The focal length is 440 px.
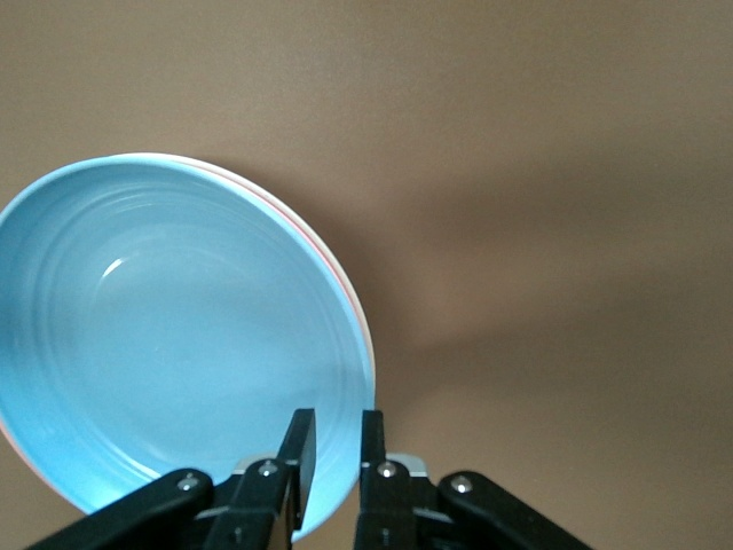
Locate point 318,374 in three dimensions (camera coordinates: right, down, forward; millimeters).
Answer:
(-21, 40, 183)

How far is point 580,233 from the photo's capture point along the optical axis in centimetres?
19.4

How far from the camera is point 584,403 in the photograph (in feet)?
0.710

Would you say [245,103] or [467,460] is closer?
[245,103]

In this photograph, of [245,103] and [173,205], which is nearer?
[173,205]

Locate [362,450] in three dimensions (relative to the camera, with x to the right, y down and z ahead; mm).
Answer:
(-2, 51, 130)

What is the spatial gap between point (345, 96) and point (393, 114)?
2.2 centimetres

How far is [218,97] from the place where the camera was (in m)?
0.200

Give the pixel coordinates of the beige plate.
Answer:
(160, 156)

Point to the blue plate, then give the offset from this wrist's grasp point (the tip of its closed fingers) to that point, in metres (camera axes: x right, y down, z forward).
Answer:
(172, 344), offset (-0.074, -0.031, 0.025)

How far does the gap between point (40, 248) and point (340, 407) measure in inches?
5.45

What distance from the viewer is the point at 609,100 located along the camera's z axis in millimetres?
178

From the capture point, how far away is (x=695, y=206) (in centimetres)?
18.4

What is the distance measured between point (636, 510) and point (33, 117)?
0.364 m

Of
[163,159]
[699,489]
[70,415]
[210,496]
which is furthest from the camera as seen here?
[699,489]

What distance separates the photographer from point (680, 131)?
177 mm

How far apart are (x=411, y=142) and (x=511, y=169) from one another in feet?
0.146

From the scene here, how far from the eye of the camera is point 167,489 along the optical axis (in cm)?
10.6

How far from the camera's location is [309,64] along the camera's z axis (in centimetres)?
19.1
